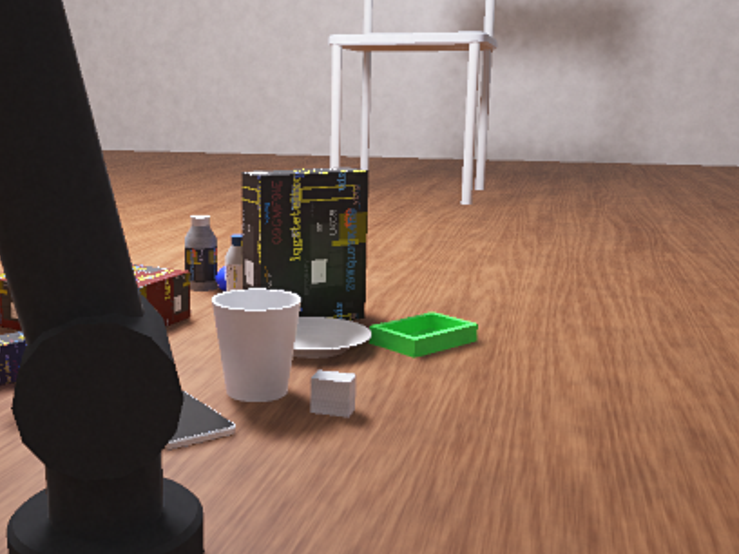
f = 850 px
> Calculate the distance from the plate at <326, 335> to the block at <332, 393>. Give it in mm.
about 261 millimeters
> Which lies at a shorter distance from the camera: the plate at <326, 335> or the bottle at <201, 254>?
the plate
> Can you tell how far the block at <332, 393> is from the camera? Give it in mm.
about 814 millimeters
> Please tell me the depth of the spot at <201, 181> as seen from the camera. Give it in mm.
about 2898 millimeters
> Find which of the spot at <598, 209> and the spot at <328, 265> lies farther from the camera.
the spot at <598, 209>
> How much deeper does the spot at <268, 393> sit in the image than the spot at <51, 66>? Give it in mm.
about 396 millimeters
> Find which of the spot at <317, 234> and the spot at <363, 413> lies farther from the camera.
the spot at <317, 234>
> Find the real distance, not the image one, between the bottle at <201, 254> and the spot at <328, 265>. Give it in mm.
about 266 millimeters
